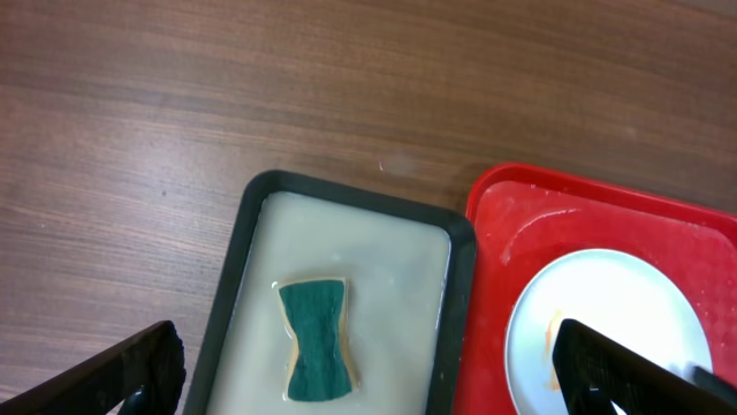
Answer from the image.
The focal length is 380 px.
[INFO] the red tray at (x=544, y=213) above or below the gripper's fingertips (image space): Above.
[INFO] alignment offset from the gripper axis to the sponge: Left: 0.035 m / down: 0.161 m.
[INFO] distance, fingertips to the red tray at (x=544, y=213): 0.304 m.
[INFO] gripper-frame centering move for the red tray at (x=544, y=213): Right: 0.164 m / down: 0.086 m.
